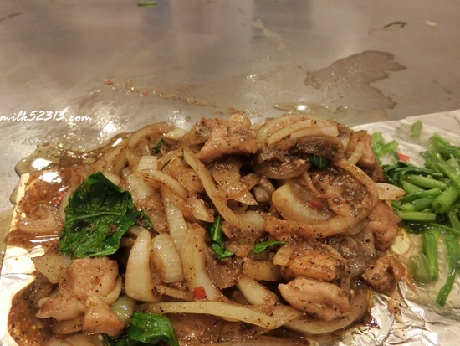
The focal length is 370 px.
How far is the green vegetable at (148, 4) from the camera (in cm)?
83.3
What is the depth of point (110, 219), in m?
0.25
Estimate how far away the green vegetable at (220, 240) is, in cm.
23.9
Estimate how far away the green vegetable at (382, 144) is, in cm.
36.6
